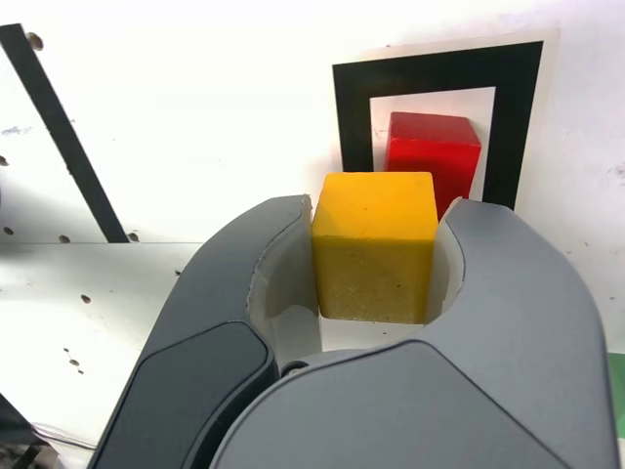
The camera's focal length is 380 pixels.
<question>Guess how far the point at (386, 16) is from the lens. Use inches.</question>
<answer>7</answer>
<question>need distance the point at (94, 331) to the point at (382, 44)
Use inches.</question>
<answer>14</answer>
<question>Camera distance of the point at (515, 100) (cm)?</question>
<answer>19</answer>
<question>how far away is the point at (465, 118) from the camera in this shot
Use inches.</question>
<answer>8</answer>
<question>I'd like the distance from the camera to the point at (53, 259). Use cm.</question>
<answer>32</answer>
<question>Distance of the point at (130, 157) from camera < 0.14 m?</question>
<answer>no</answer>
